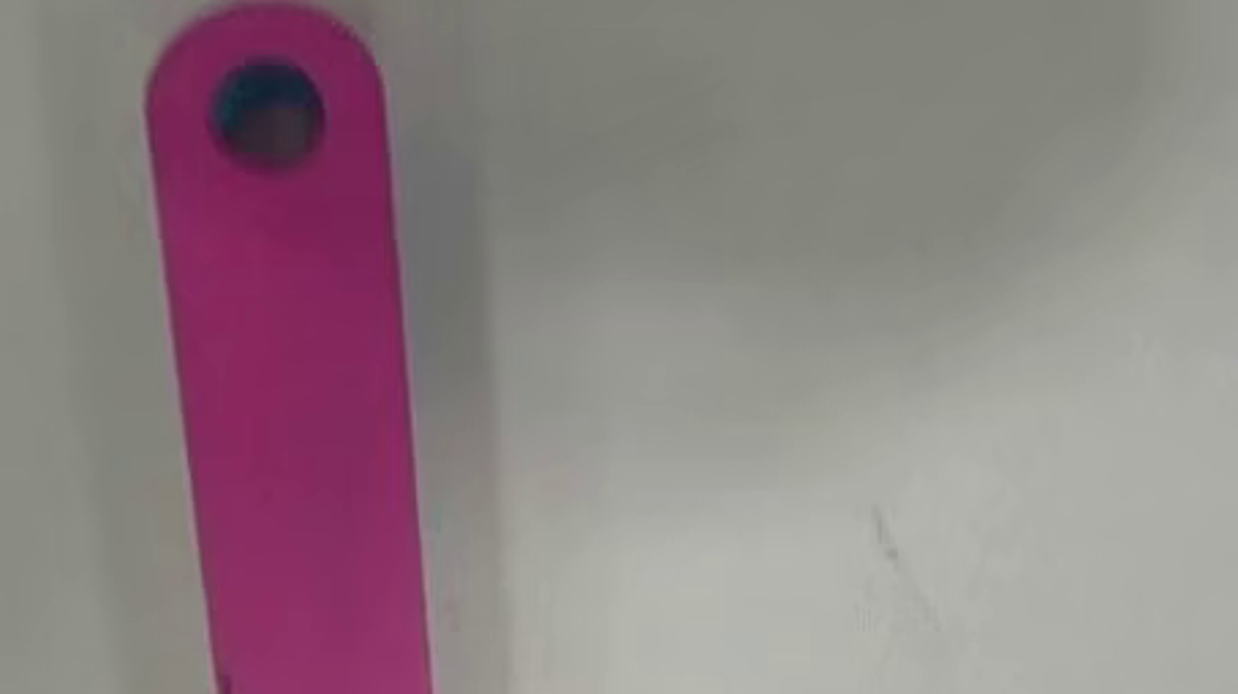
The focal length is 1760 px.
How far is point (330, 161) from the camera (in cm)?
14.7
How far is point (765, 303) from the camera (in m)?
0.166
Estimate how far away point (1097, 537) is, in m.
0.177
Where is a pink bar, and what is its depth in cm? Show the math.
Position in the image: (278, 235)
Edge pixels: (211, 636), (421, 612)
Apparent span = √((421 - 211)² + (636 - 612)²) = 211 px
Real span ≈ 1.9 cm
Distance = focal length × real span / apparent span = 1760 × 1.9 / 211 = 15.8 cm
